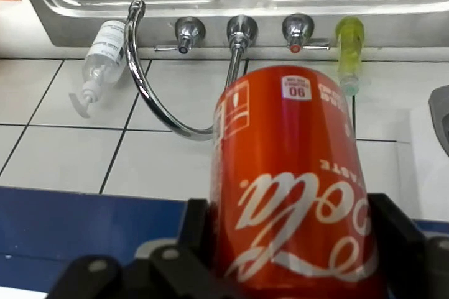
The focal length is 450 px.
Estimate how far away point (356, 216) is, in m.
0.138
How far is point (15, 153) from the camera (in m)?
0.836
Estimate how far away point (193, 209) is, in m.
0.155
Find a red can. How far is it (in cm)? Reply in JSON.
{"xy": [290, 206], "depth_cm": 13.5}
